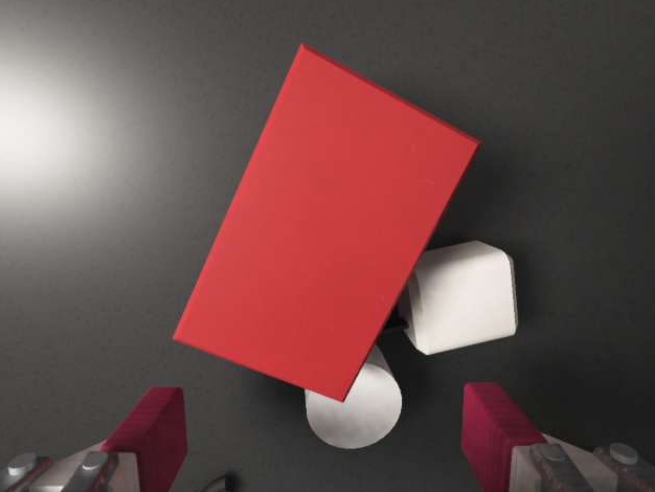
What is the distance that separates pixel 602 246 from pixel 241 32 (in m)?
0.155

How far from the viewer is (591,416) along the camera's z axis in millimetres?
164

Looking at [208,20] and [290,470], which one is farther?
[290,470]

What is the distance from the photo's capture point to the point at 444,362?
0.151 metres

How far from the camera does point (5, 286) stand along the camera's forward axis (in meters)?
0.127

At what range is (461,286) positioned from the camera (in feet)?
0.386

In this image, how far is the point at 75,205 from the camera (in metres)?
0.124

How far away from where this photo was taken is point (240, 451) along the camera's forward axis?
0.150m

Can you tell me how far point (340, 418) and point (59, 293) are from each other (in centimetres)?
10.6

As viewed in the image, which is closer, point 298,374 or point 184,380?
point 298,374

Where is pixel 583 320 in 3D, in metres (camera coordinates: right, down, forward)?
(0.105, 0.031, 0.153)

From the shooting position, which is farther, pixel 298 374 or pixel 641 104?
pixel 641 104

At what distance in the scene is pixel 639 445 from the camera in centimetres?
17.0

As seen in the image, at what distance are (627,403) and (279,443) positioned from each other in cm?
15.2

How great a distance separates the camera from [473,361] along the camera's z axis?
0.499 ft

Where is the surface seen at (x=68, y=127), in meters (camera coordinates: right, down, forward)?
(-0.083, -0.038, 0.118)

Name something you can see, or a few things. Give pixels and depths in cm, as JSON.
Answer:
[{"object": "block", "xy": [324, 228], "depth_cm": 8.9}, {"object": "charger", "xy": [457, 298], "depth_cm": 11.8}, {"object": "cylinder", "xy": [360, 407], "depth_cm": 12.4}]

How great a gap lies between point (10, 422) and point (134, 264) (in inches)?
3.05
